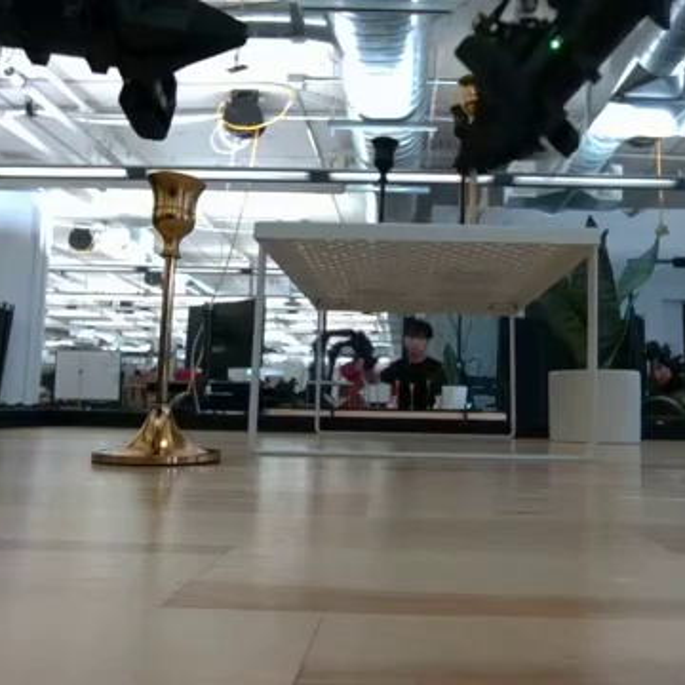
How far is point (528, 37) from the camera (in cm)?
54.2
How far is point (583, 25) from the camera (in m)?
0.516
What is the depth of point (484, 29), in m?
0.547
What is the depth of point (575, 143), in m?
0.620
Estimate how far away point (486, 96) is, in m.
0.541
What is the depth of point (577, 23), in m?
0.517
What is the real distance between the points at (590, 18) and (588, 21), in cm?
0.3
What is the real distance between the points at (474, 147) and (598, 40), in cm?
13.2
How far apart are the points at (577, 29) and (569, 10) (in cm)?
2.0
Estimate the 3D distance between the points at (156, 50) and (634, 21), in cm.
39.2
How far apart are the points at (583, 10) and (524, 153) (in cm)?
12.6
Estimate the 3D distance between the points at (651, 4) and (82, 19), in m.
0.424
